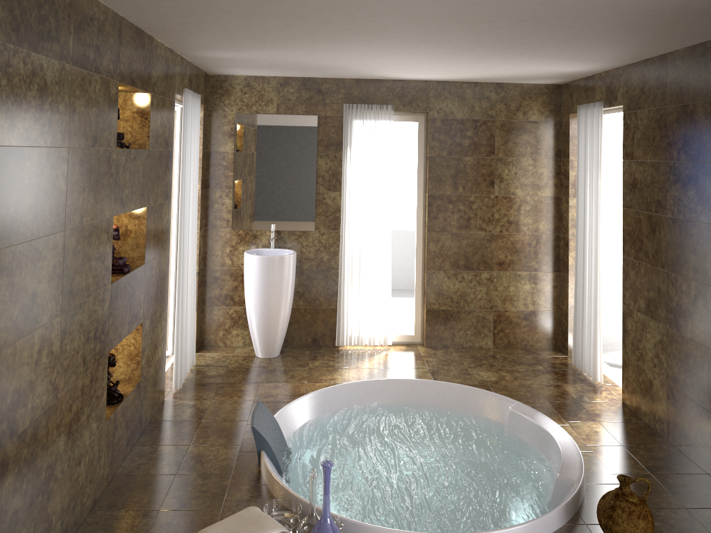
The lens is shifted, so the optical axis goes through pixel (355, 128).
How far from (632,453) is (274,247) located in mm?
3210

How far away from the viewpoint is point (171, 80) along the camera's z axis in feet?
14.0

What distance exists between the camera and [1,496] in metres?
2.13

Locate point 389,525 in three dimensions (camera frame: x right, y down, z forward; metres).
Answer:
(0.16, 1.83, 2.77)

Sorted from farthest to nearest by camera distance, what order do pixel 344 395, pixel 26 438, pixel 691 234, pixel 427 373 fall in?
pixel 427 373 > pixel 344 395 > pixel 691 234 > pixel 26 438

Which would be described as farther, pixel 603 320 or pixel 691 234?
pixel 603 320

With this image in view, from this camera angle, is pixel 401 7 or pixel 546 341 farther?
pixel 546 341

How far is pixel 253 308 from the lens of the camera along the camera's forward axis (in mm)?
5143

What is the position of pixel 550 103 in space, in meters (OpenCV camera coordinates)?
(1.86, -0.24, 5.73)

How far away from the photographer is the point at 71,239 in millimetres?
2661

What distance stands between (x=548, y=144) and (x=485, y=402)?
259 cm

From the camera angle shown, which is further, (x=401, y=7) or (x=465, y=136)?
(x=465, y=136)

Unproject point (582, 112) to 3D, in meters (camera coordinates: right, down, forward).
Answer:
(1.95, -0.14, 5.16)

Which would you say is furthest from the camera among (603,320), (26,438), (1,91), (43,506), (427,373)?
(603,320)

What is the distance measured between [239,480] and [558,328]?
3613 millimetres

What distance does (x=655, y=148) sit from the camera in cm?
406

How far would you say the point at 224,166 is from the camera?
5.57 meters

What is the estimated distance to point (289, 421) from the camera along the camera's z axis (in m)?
3.67

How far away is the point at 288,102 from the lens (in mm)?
5616

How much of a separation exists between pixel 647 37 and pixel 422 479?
275 cm

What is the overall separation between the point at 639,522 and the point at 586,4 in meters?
2.24

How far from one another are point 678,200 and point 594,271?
1.28m

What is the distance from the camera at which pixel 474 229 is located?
564 centimetres
